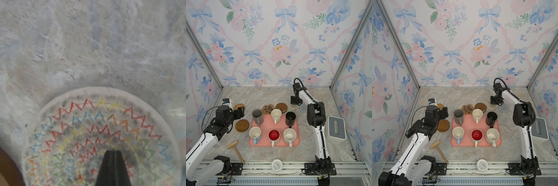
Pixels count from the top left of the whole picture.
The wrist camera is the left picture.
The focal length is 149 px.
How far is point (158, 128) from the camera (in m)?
0.095
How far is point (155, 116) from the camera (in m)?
0.093
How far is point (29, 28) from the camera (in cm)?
9.5
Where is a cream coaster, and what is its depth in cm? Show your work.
Location: (100, 125)
Edge pixels: (26, 146), (177, 146)
Size in the image = 177 − 26 = 151 px
Actual size ≈ 10.6 cm
Depth = focal length × actual size / size in the image = 149 × 10.6 / 151 = 10.5 cm
